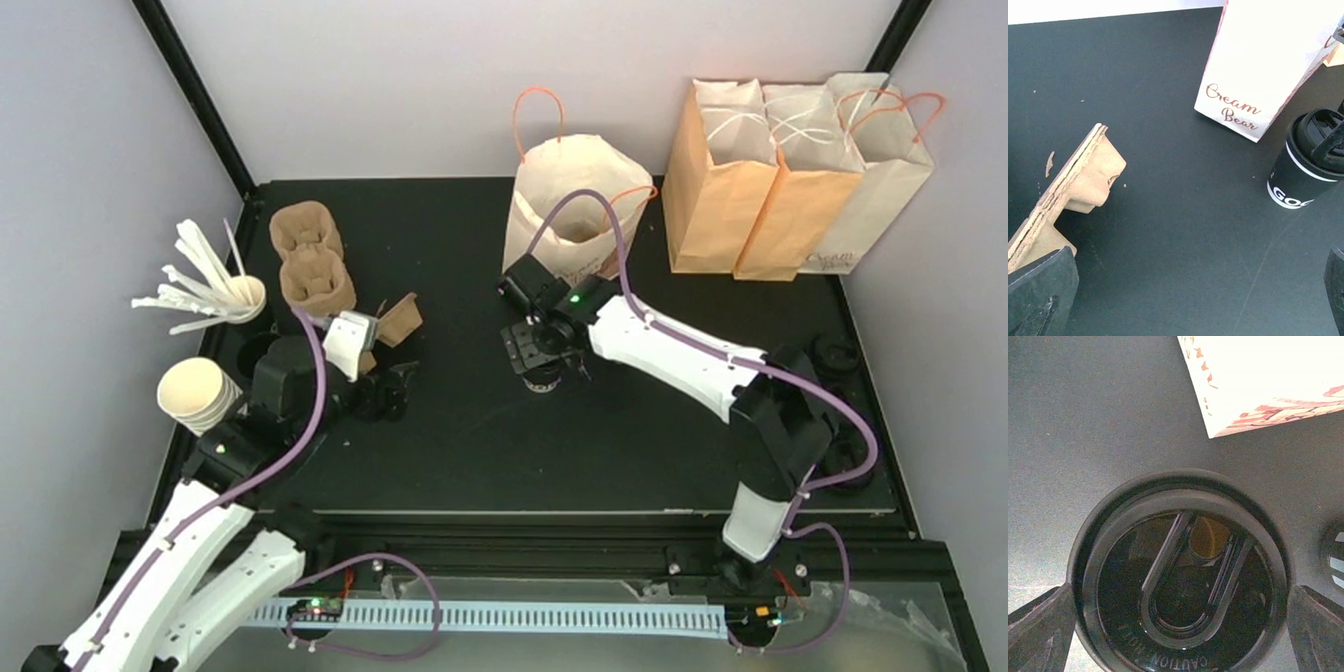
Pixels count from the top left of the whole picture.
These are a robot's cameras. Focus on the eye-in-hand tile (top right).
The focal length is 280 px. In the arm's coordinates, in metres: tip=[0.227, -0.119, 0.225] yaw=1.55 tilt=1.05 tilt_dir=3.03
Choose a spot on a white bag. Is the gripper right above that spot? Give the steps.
White bag: pixel (1255, 63)
Where the gripper would land: (1167, 324)
Offset right in the image ≈ 0.077 m
Offset up in the image ≈ 0.264 m
Image right, in the arm's axes = (cos(yaw), sin(yaw)) = (cos(1.55), sin(1.55)) = (0.021, 1.000)
Image up, in the arm's axes = (-sin(yaw), cos(yaw)) = (-1.000, 0.021)
Move = offset right * image right + offset up * image up = 0.077 * (0.021, 1.000) + 0.264 * (-1.000, 0.021) = (-0.262, 0.083) m
New position = tip + move = (0.227, -0.119) + (-0.262, 0.083) = (-0.035, -0.036) m
Length of the move = sqrt((-0.262)^2 + 0.083^2) = 0.275 m
Lined up (within 0.02 m)? 0.275 >= 0.02, so no
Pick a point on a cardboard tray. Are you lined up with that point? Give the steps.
Cardboard tray: pixel (1079, 182)
Where the gripper would land: (1167, 324)
Offset right in the image ≈ -0.096 m
Offset up in the image ≈ 0.111 m
Image right, in the arm's axes = (cos(yaw), sin(yaw)) = (cos(1.55), sin(1.55)) = (0.021, 1.000)
Image up, in the arm's axes = (-sin(yaw), cos(yaw)) = (-1.000, 0.021)
Move = offset right * image right + offset up * image up = -0.096 * (0.021, 1.000) + 0.111 * (-1.000, 0.021) = (-0.113, -0.094) m
New position = tip + move = (0.227, -0.119) + (-0.113, -0.094) = (0.114, -0.213) m
Length of the move = sqrt((-0.113)^2 + (-0.094)^2) = 0.147 m
Lined up (within 0.02 m)? 0.147 >= 0.02, so no
